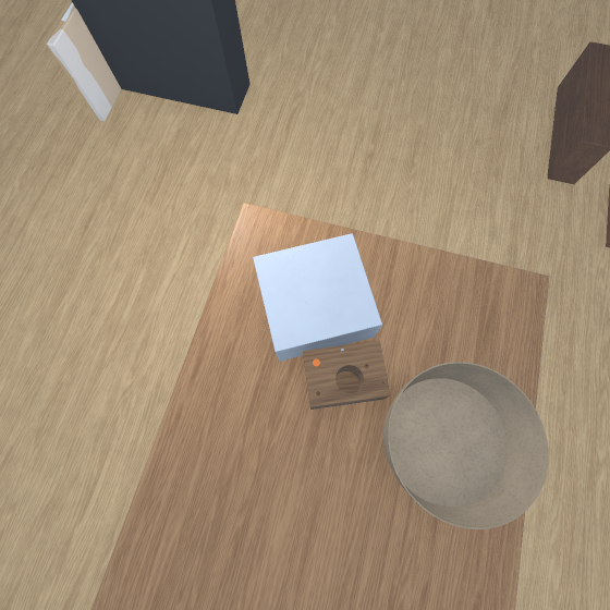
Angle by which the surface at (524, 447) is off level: 84°
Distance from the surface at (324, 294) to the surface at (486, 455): 401 mm
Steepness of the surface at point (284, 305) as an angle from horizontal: 0°
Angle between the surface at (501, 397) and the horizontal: 84°
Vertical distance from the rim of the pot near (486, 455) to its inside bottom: 105 mm
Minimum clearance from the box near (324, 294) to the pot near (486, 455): 101 mm
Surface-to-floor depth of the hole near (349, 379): 74 mm
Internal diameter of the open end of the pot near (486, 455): 237 mm
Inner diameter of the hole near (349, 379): 48 mm
